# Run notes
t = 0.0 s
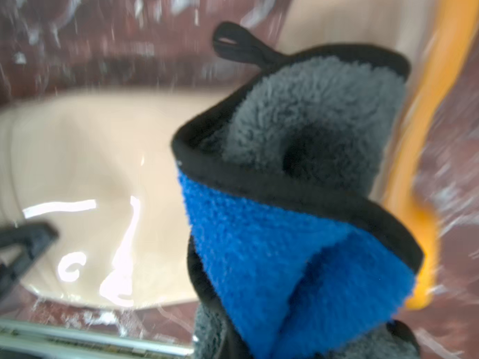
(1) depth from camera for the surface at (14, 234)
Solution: Approximately 16.3 centimetres.
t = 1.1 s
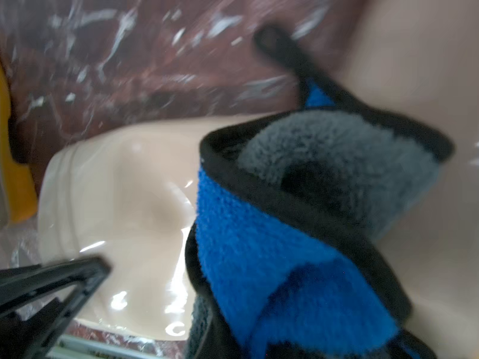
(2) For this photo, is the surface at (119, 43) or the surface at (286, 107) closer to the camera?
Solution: It looks like the surface at (286, 107) is nearer.
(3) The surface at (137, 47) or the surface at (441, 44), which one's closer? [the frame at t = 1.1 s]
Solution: The surface at (441, 44) is in front.
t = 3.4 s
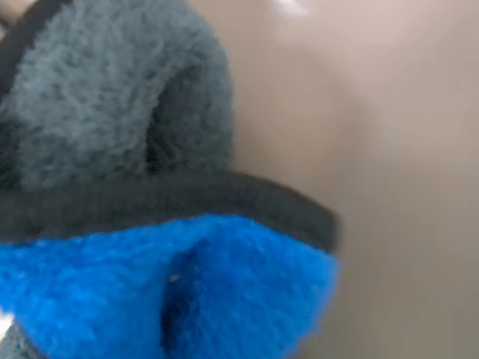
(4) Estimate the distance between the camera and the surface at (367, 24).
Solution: Depth: 13.7 centimetres.
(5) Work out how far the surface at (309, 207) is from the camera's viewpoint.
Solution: Estimated at 7.6 centimetres.
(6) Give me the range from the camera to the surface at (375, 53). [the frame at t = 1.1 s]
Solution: Its depth is about 12.4 centimetres.
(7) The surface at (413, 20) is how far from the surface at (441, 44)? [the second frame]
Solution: They're about 2.0 centimetres apart.
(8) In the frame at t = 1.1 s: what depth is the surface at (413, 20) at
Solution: Around 11.6 centimetres.
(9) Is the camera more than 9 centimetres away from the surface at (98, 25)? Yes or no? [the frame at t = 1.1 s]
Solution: yes
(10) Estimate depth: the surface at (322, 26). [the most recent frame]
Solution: I'd estimate 13.6 centimetres.
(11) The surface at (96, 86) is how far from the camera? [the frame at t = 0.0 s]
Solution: 22.4 centimetres.
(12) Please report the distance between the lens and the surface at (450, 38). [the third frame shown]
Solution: It's 14.0 centimetres away.
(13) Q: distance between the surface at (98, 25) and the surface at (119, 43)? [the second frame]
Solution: Just about 2.8 centimetres.
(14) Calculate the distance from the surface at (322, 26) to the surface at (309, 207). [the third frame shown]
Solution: About 8.4 centimetres, straight-line.
